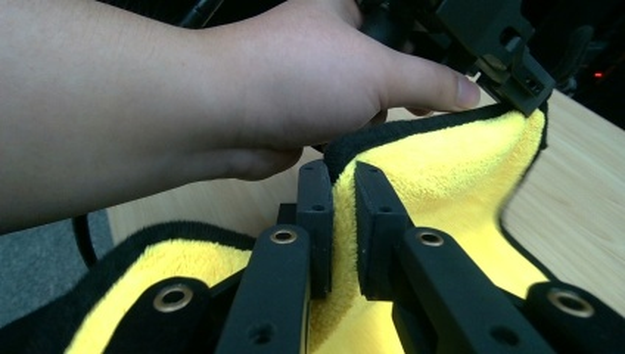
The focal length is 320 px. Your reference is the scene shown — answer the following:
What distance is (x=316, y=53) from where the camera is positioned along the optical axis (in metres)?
0.131

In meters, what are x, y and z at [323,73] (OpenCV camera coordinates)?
(0.005, -0.043, 0.132)

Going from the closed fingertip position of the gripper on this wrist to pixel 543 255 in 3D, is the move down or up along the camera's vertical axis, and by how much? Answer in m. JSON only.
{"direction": "down", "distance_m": 0.056}

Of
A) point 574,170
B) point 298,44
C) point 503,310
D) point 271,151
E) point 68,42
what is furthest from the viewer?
point 574,170

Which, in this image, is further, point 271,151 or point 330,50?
point 271,151

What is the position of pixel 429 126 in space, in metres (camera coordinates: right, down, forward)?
(0.055, -0.024, 0.150)

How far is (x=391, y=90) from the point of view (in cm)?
14.7

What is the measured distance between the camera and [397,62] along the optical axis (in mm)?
146

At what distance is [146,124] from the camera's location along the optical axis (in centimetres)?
11.3

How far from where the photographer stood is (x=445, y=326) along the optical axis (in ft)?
0.172

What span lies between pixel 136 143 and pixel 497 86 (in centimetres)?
18.7

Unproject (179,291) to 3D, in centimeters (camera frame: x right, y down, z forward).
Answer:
(-2.5, 2.1, 5.9)

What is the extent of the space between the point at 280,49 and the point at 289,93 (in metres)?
0.018

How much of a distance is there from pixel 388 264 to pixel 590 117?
0.528 meters

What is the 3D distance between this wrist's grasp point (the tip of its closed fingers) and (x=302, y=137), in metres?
0.044

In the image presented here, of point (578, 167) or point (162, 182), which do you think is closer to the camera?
point (162, 182)

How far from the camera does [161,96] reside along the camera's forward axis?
4.42 inches

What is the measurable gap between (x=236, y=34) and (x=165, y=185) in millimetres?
69

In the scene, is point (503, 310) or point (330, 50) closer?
point (503, 310)

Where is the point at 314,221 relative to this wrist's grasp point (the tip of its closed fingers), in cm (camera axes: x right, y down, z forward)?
(-0.8, 0.5, -3.3)

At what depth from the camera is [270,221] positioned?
23.7cm

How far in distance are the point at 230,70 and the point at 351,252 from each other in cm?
8.2

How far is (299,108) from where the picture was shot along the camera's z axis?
13.6 cm

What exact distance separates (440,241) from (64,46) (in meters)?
0.122

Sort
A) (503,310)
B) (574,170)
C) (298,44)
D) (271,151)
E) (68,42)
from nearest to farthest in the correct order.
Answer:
(503,310), (68,42), (298,44), (271,151), (574,170)

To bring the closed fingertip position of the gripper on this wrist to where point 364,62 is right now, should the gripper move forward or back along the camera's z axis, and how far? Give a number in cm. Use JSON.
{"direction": "forward", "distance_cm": 2.4}

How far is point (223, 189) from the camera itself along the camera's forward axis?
0.818 feet
